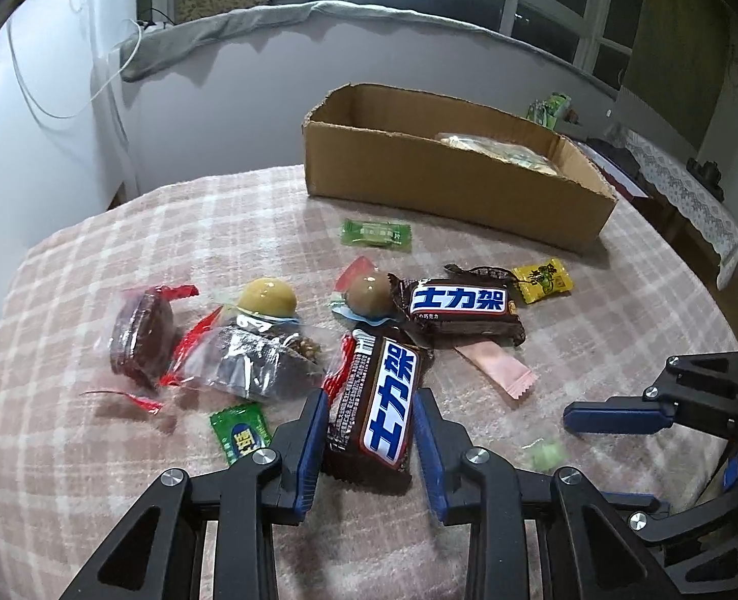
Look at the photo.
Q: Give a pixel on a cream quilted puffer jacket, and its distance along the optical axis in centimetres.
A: not in view
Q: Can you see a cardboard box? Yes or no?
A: yes
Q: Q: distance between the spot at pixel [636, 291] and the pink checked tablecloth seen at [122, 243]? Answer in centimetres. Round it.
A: 45 cm
